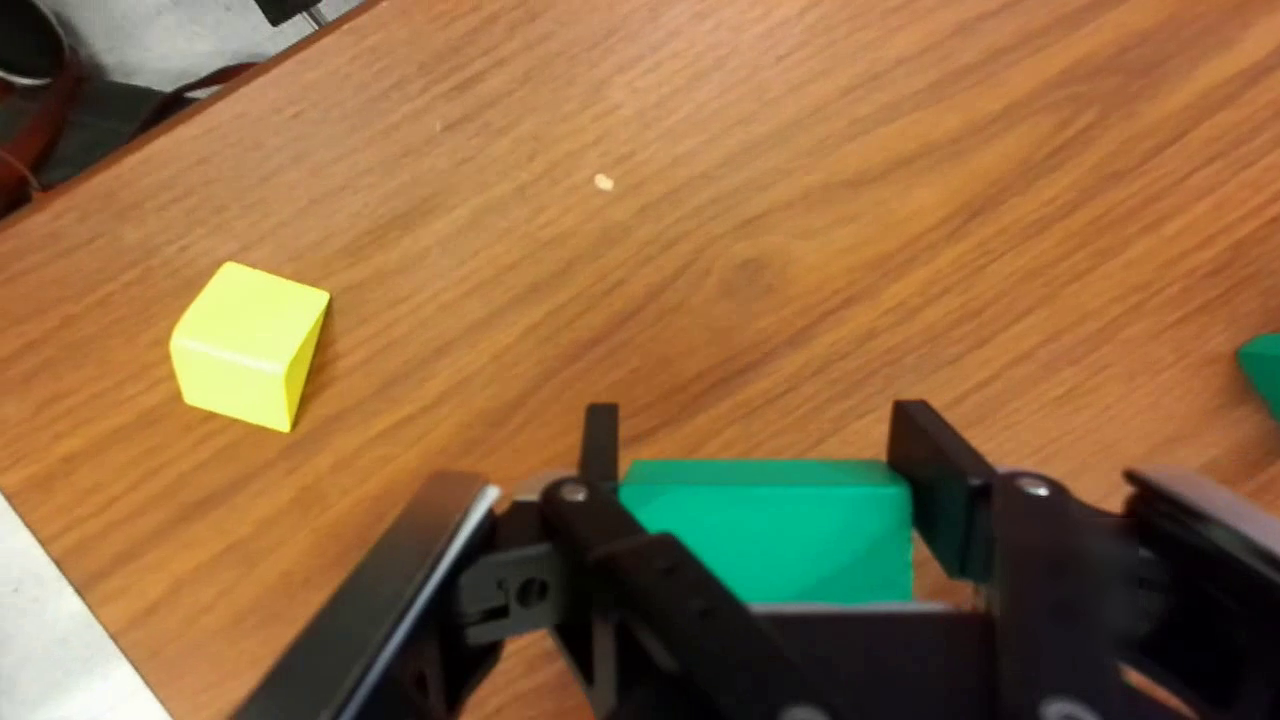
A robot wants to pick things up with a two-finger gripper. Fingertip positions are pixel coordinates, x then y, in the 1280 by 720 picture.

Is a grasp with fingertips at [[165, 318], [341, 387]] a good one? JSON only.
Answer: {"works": true}

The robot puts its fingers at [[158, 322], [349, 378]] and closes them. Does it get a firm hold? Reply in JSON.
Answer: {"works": true}

